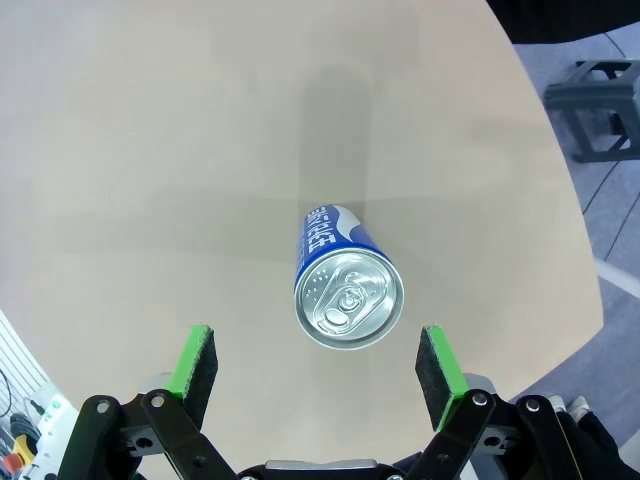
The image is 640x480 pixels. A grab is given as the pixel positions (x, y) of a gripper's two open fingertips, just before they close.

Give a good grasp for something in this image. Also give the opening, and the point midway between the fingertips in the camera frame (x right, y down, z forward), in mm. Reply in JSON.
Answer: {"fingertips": [[277, 296], [409, 260]], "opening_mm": 74, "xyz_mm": [11, 17, 194]}

